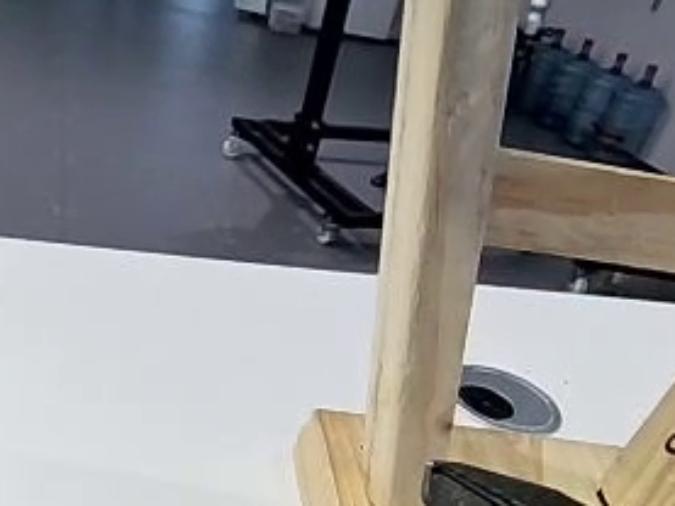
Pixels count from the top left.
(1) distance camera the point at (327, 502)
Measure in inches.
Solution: Roughly 10 inches.
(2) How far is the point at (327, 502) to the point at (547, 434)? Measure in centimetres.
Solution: Roughly 16 centimetres.
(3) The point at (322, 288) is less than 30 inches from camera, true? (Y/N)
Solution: Y.
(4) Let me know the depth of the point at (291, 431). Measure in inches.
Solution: Roughly 12 inches.
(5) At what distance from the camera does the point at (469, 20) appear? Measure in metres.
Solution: Roughly 0.18 metres.
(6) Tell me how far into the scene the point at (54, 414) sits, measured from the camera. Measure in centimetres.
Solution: Roughly 28 centimetres.
